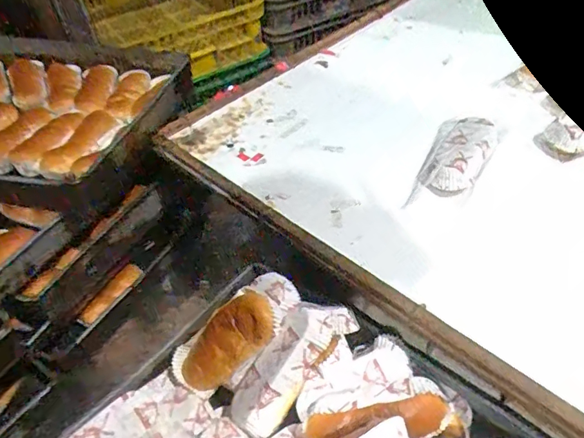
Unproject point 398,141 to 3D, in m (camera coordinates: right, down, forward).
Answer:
(0.161, -0.117, 0.714)

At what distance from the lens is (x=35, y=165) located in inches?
28.61

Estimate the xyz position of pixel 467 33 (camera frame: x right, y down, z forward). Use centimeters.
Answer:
(34.9, -36.9, 94.1)

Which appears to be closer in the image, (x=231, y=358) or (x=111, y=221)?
(x=231, y=358)

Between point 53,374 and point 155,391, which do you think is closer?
point 155,391

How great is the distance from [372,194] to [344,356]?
22.5cm

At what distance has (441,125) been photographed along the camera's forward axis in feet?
2.386

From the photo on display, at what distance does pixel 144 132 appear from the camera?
74.3cm

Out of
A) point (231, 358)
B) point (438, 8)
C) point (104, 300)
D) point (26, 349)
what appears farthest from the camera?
point (438, 8)

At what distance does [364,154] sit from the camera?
698 mm

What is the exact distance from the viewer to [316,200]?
2.077 ft

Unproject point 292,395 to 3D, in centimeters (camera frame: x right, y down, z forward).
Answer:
(0.1, 18.5, 49.7)

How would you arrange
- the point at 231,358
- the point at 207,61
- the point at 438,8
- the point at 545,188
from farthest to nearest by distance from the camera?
the point at 207,61 > the point at 438,8 > the point at 545,188 > the point at 231,358

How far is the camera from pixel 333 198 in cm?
63.5

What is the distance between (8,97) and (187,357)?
25.60 inches

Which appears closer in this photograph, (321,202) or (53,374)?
(321,202)

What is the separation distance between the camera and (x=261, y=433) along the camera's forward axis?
1.612 ft

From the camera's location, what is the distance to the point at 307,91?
0.838 metres

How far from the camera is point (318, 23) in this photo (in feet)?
4.336

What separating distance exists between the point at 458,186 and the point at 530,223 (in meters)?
0.096

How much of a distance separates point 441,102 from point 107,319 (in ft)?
2.203

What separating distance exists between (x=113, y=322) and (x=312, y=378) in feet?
1.468

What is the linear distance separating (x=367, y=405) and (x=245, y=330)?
15.1 cm
